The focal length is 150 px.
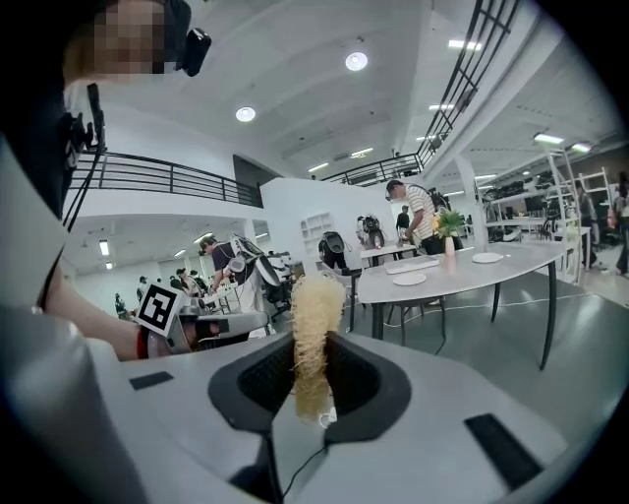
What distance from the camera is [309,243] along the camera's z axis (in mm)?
4554

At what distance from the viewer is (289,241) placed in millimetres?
4823

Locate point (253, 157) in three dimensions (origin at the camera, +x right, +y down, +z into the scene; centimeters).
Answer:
(-229.6, -370.7, 477.1)

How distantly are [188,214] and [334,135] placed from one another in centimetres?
581.5

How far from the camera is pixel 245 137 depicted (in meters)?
4.24

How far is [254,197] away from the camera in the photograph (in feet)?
16.08

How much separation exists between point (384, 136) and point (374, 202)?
330.9 cm

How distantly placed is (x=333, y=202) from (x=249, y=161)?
3739mm

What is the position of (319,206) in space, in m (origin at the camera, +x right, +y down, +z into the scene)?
(0.178, -1.484, 4.355)

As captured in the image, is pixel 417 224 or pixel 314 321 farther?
pixel 417 224

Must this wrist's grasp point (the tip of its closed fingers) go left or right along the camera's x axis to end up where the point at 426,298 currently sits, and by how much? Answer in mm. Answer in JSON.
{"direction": "right", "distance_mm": 410}

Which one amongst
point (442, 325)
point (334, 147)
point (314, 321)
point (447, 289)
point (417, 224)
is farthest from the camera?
point (334, 147)

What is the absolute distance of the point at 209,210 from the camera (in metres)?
3.26

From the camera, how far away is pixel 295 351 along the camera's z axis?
92 millimetres

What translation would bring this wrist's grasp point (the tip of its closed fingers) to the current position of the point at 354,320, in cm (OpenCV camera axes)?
(51.9, 77.4, 165.9)

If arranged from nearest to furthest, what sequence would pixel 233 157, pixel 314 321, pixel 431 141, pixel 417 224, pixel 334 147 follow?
pixel 314 321
pixel 417 224
pixel 431 141
pixel 233 157
pixel 334 147

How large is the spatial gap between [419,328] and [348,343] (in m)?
1.67

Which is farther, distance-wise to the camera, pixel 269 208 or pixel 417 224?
pixel 269 208

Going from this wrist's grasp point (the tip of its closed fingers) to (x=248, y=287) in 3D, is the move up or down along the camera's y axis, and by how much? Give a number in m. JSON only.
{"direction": "down", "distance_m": 0.327}

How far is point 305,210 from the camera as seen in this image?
14.902 ft

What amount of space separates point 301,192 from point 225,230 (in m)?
2.83

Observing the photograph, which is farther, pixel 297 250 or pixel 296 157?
pixel 296 157

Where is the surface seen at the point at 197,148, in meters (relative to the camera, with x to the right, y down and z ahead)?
(-3.295, -3.021, 2.986)

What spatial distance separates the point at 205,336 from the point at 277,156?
7539mm

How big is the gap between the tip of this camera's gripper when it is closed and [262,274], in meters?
1.69

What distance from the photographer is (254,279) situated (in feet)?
5.50

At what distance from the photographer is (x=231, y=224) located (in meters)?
4.36
